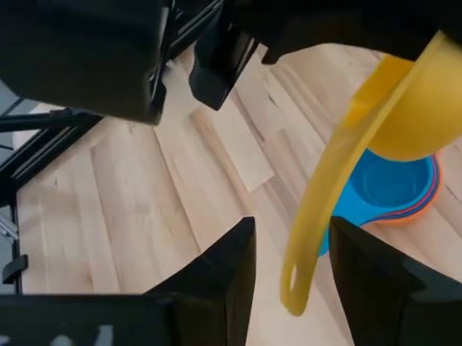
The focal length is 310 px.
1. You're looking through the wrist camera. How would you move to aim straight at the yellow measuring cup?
42 mm to the right / 43 mm up
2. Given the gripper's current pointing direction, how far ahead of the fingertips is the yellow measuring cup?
11 mm
